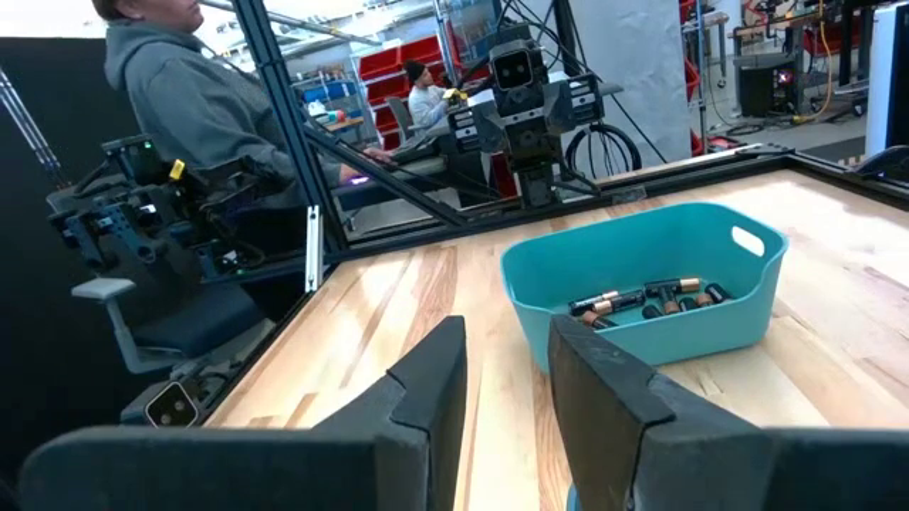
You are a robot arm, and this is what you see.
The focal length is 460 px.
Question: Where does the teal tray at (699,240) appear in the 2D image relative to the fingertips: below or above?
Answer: above

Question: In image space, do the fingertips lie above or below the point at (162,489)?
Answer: above

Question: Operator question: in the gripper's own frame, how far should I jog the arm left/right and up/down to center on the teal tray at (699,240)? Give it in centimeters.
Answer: right: 20.9 cm, then down: 7.6 cm

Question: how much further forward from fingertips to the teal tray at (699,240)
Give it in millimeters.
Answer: 314 mm

